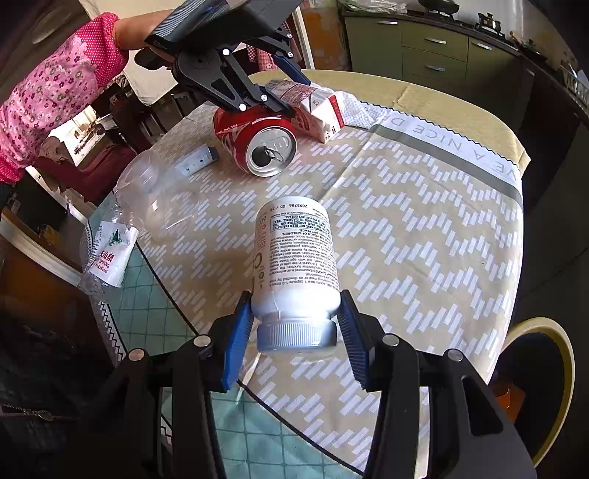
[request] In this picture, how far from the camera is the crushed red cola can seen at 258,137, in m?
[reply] 0.188 meters
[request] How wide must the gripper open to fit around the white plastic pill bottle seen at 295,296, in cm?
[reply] 4.1 centimeters
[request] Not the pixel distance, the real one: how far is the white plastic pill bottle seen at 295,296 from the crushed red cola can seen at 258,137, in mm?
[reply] 154 millimeters
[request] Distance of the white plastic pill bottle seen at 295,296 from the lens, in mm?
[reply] 95 millimeters
